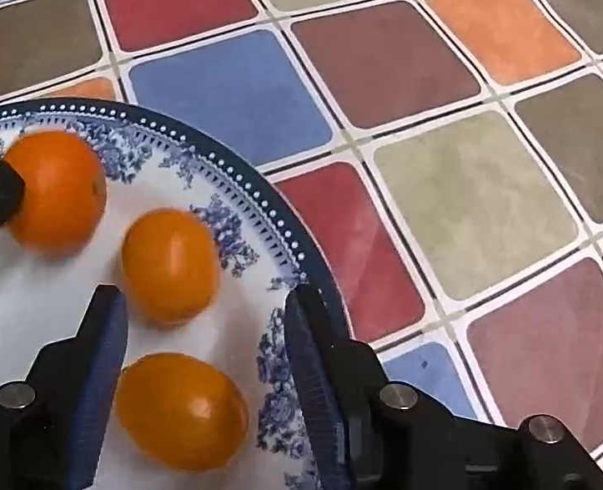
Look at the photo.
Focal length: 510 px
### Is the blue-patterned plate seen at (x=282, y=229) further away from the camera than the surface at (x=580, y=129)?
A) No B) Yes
A

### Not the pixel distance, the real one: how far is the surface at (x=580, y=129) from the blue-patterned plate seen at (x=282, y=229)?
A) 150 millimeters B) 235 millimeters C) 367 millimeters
A

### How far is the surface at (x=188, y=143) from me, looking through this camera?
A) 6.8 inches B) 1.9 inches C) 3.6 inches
A

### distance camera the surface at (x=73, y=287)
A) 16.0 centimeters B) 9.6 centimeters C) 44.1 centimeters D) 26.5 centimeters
A

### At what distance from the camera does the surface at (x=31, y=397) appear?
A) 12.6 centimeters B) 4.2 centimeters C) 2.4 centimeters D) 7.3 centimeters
D

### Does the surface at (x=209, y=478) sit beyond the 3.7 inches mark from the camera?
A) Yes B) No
A

